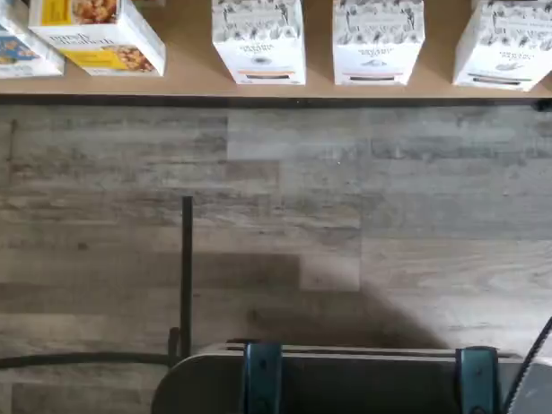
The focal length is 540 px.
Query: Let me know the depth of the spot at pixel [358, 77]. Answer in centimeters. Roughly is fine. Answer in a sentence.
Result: The camera is separated from the spot at pixel [358, 77] by 87 cm.
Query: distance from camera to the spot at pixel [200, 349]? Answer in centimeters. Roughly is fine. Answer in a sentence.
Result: Looking through the camera, the spot at pixel [200, 349] is about 97 cm away.
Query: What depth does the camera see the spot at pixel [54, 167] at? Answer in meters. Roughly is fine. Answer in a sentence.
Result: Looking through the camera, the spot at pixel [54, 167] is about 1.04 m away.
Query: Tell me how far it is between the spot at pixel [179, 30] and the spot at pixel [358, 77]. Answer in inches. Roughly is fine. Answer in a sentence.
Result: Taking depth into account, the spot at pixel [179, 30] and the spot at pixel [358, 77] are 13 in apart.
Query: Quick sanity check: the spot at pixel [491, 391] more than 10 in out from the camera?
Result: yes
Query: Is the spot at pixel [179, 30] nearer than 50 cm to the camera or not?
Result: no
